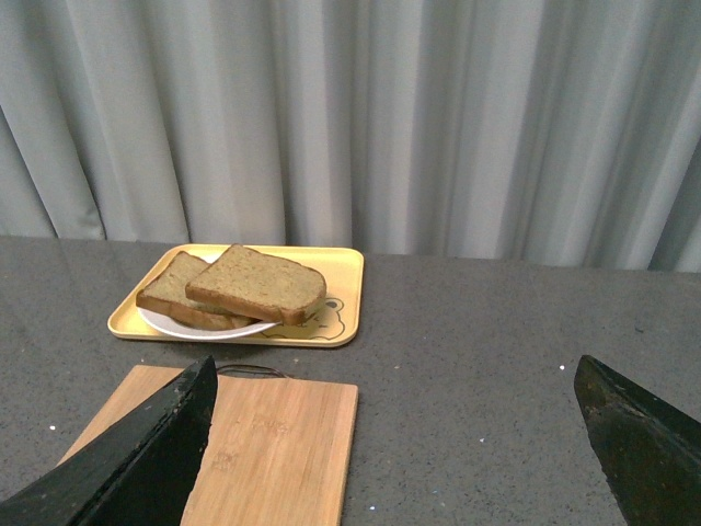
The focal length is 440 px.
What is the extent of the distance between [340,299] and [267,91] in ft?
1.018

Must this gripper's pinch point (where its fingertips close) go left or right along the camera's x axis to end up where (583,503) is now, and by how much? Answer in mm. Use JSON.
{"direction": "right", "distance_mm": 180}

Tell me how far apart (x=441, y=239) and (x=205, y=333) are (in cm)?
41.9

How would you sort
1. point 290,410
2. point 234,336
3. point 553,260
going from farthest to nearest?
point 553,260 > point 234,336 > point 290,410

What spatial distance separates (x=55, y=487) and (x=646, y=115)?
0.739 metres

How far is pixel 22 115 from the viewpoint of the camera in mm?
628

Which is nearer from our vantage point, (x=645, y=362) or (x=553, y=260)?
(x=645, y=362)

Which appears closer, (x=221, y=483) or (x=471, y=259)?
(x=221, y=483)

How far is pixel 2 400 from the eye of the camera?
449mm

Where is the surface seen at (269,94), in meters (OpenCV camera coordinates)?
(-0.115, -0.247, 0.618)

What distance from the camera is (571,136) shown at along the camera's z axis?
0.620m

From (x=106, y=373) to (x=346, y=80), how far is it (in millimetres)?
480

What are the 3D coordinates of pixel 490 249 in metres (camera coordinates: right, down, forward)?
(0.224, -0.031, 0.702)

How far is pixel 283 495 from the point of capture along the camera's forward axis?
333 millimetres

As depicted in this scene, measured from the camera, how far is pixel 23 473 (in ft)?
1.237

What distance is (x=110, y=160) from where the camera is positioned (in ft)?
2.203

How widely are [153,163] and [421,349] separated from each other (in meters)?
0.481

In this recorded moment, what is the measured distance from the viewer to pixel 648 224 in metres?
0.641

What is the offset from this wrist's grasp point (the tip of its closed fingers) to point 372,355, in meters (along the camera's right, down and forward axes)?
(0.017, 0.078, 0.403)

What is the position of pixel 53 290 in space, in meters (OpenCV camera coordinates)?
(-0.434, 0.033, 0.629)

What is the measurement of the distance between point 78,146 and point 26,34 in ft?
0.523

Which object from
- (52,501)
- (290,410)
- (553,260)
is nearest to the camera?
(52,501)

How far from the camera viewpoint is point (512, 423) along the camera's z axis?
41.7 centimetres

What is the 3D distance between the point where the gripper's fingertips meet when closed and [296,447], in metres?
0.300

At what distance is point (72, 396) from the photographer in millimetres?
454

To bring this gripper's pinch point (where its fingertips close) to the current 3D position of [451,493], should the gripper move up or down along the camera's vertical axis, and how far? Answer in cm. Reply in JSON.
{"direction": "down", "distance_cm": 16.3}

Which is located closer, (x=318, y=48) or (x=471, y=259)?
(x=318, y=48)
